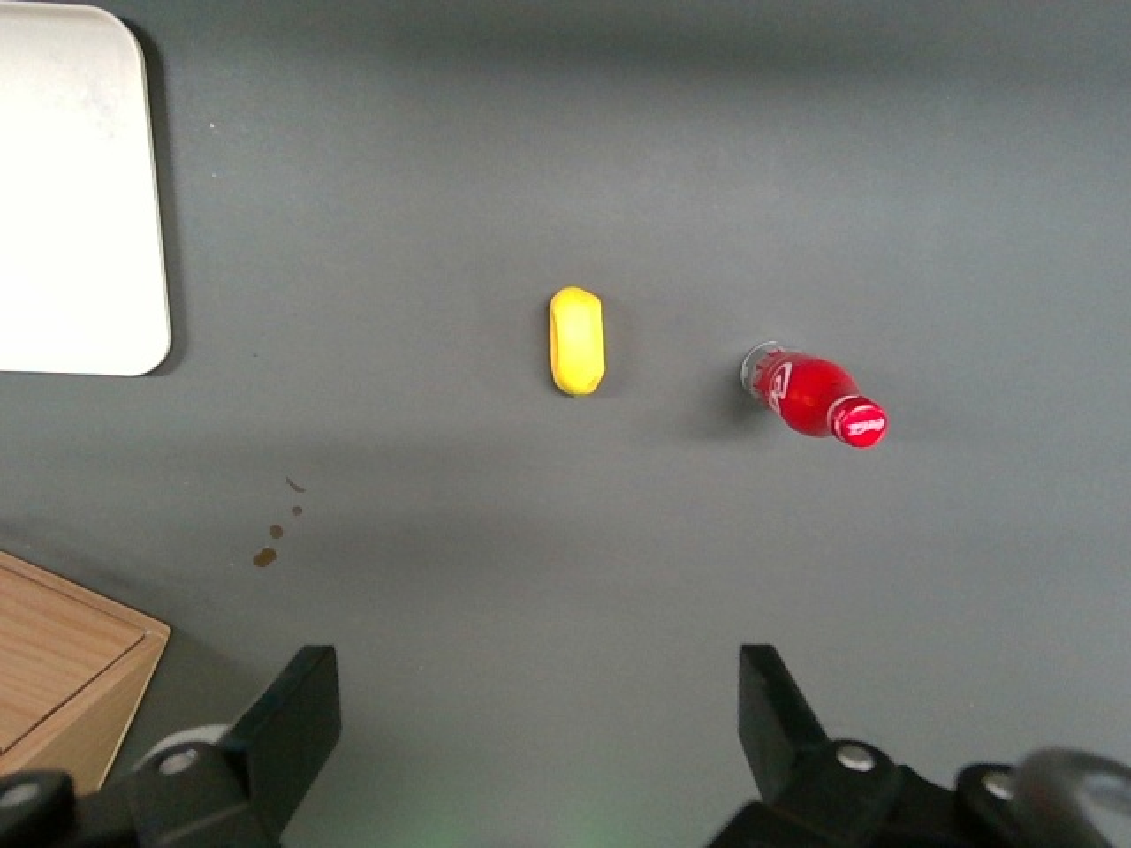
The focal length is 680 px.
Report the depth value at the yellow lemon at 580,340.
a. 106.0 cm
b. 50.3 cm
b. 50.3 cm

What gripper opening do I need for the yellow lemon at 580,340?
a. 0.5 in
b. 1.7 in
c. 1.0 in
b. 1.7 in

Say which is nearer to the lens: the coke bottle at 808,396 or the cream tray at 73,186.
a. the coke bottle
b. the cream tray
a. the coke bottle

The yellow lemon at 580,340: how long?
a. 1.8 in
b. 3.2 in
b. 3.2 in

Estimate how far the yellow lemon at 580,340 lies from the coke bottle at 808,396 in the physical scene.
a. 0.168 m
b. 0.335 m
a. 0.168 m

